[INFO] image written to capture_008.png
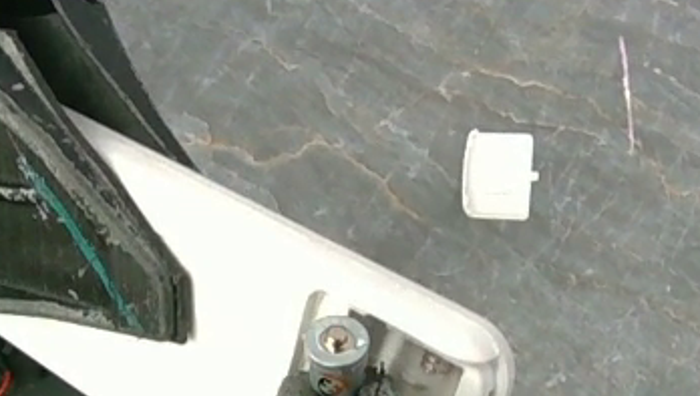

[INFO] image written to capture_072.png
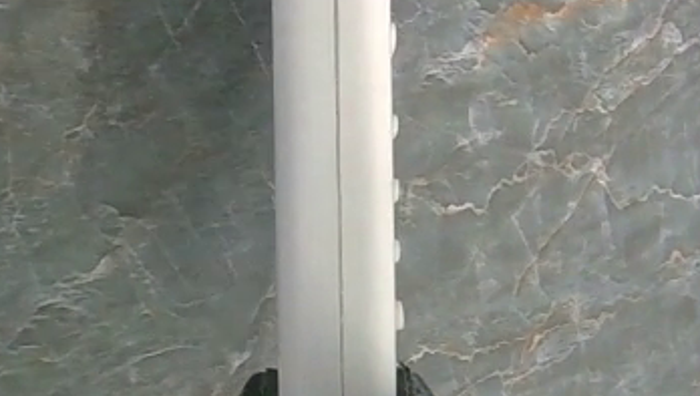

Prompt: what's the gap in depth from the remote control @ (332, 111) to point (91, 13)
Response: About 0.039 metres.

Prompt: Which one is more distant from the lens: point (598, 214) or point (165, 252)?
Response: Point (598, 214).

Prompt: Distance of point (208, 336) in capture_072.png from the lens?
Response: About 0.181 metres.

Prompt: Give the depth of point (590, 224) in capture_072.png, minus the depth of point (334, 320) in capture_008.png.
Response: 0.118 metres.

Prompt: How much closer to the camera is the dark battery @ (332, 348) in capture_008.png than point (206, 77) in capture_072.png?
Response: 0.041 metres.

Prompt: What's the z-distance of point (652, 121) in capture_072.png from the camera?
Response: About 0.263 metres.

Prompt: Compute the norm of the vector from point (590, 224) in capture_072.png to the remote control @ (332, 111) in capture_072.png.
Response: About 0.152 metres.

